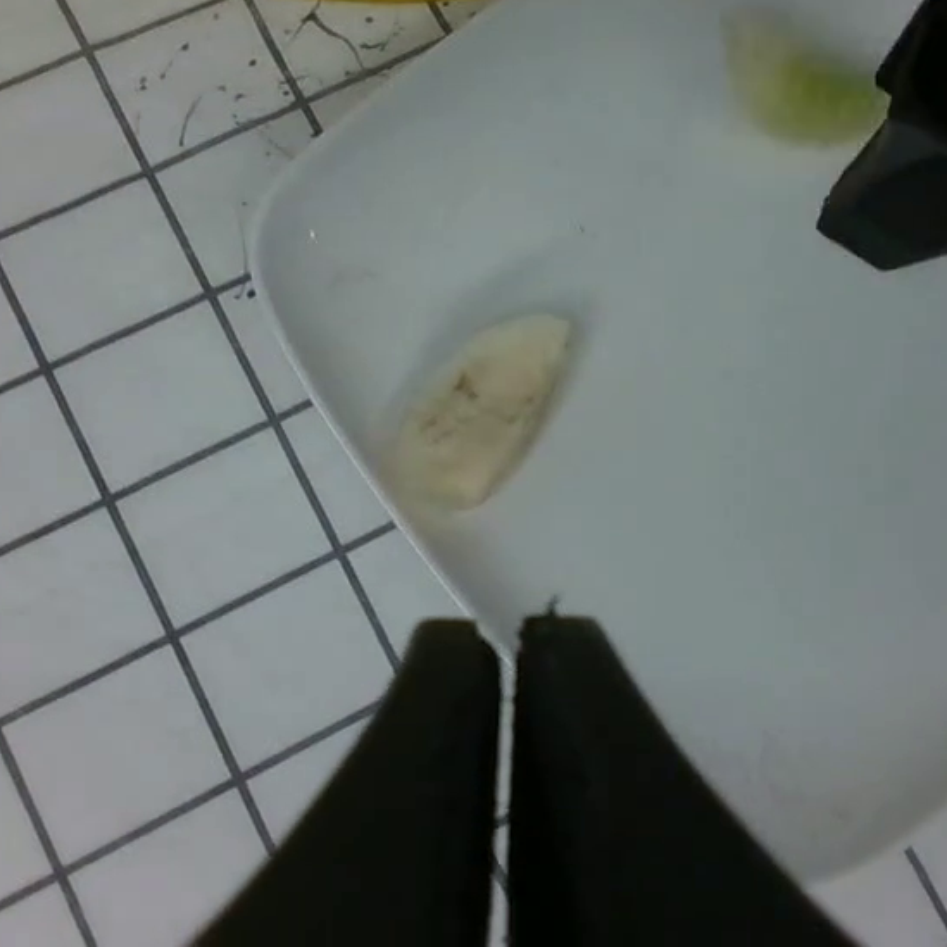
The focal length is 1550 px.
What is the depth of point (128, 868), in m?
0.383
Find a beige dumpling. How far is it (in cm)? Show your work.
Location: (475, 418)
Endpoints: (426, 499), (537, 314)
Span in the image = sqrt((537 - 426)**2 + (499 - 314)**2) = 216 px
Actual span ~ 5.5 cm
Depth = focal length * actual span / span in the image = 1550 * 5.5 / 216 = 39.5 cm
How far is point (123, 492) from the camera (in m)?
0.408
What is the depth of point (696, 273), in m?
0.431
